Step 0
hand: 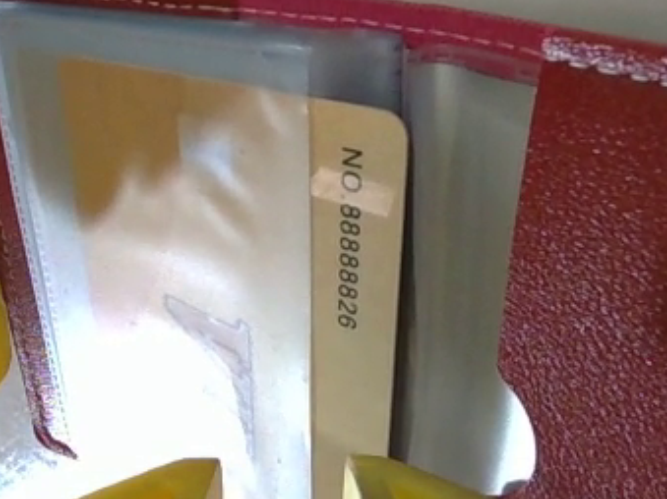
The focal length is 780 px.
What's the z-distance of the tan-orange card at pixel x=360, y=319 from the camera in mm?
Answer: Somewhere near 102 mm.
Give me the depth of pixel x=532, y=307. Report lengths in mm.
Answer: The camera is 93 mm from pixel x=532, y=307.
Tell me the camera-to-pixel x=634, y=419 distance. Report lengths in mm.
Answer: 92 mm.
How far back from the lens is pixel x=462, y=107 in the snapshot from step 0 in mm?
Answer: Maybe 89 mm.
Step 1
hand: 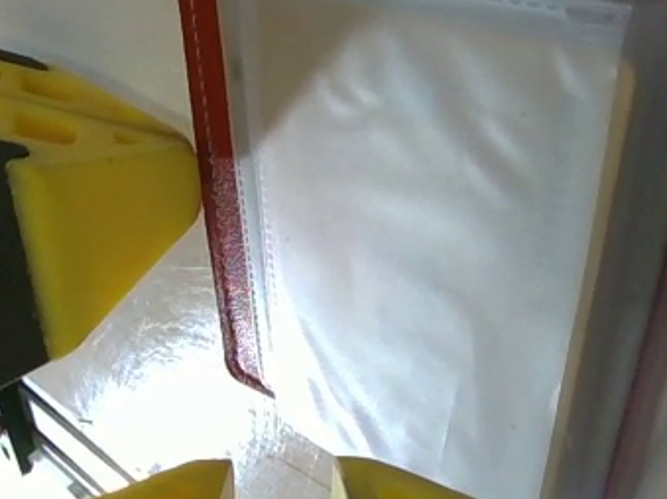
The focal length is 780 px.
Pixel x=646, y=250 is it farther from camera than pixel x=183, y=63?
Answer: No.
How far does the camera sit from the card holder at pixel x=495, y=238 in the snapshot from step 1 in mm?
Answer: It's roughly 103 mm from the lens.
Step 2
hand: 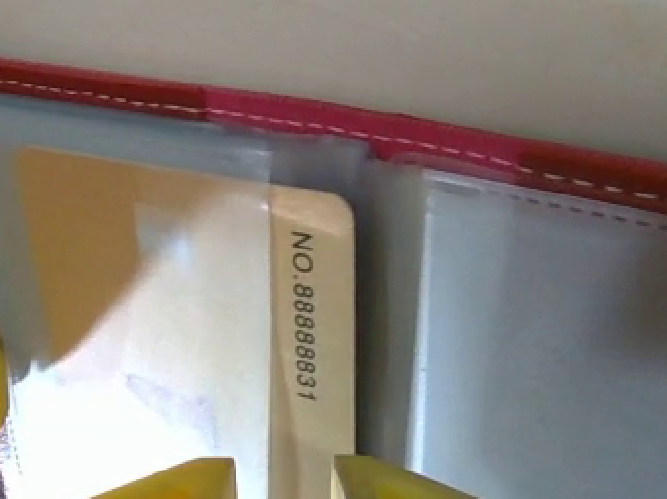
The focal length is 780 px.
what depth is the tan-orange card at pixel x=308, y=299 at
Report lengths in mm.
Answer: It's 94 mm away.
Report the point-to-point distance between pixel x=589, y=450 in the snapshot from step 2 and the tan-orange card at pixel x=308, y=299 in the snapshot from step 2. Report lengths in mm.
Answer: Around 37 mm, point to point.
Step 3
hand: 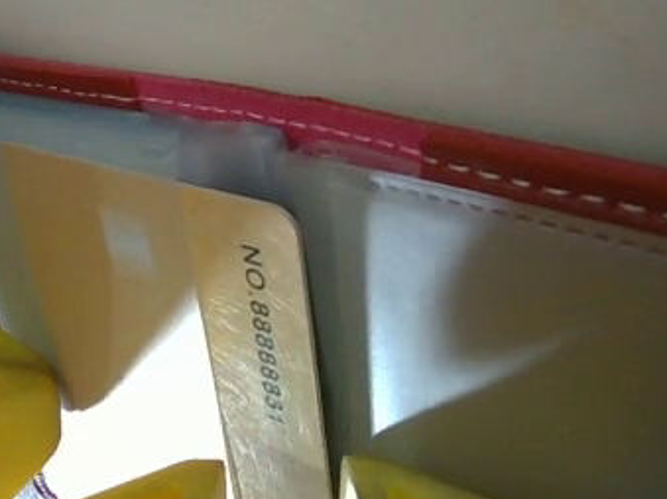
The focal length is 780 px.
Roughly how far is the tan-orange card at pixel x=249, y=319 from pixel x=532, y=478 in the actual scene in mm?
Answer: Approximately 34 mm.
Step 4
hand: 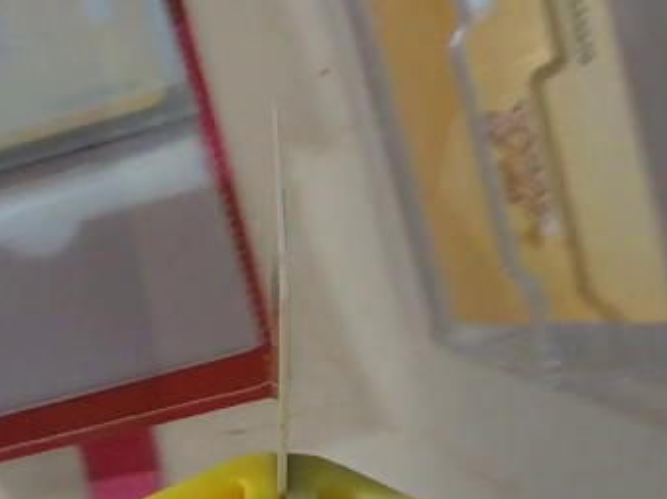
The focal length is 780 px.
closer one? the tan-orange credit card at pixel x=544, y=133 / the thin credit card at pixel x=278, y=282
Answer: The tan-orange credit card is closest.
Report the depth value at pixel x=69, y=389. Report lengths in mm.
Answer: The depth is 200 mm.
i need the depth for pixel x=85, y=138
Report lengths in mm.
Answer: I'd estimate 190 mm.
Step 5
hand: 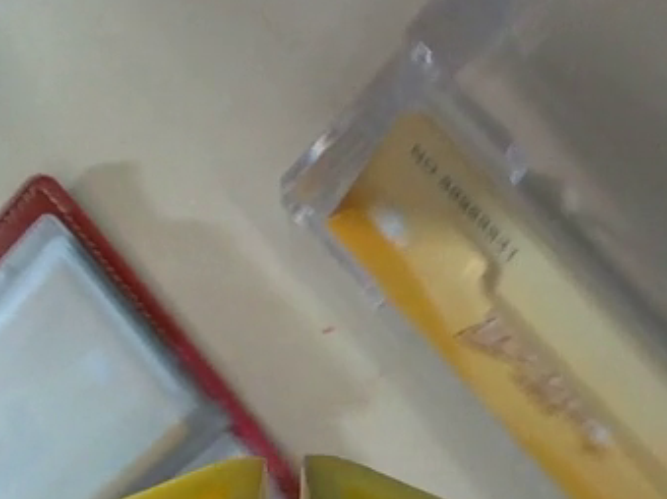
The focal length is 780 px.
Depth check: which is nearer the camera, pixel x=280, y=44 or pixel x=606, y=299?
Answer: Pixel x=606, y=299 is nearer the lens.
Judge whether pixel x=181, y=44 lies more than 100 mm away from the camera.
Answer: Yes.
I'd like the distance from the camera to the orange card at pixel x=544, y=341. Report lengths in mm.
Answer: Roughly 135 mm.
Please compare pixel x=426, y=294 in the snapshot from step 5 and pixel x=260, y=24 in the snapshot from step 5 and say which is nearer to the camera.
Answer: Pixel x=426, y=294 in the snapshot from step 5 is in front.
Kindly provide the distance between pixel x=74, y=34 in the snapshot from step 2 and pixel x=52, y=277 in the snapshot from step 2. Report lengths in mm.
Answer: My estimate is 37 mm.
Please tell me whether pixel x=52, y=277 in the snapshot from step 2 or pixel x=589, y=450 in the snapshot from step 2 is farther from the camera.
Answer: Looks like pixel x=52, y=277 in the snapshot from step 2.
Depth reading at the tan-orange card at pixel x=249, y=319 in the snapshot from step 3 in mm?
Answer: Looks like 88 mm.
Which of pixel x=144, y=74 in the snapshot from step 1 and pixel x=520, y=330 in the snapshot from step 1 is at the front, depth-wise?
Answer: That would be pixel x=520, y=330 in the snapshot from step 1.
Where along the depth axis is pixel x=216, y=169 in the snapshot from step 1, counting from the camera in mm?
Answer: Maybe 143 mm.
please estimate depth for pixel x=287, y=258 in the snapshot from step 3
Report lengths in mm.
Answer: I'd say 80 mm.
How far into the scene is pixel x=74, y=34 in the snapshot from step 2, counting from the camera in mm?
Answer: Depth: 108 mm.
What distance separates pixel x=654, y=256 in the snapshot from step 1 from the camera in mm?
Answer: Pixel x=654, y=256 in the snapshot from step 1 sits about 94 mm away.
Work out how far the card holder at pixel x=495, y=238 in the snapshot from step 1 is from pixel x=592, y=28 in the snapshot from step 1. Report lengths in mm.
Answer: That's roughly 31 mm.
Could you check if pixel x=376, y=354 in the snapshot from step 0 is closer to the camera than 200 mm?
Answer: Yes.
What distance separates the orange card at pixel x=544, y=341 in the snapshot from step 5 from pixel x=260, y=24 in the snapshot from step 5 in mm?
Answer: roughly 98 mm
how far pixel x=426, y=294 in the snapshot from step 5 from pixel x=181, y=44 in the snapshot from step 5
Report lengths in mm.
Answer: It's about 87 mm.
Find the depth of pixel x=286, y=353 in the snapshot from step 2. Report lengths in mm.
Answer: I'd say 99 mm.
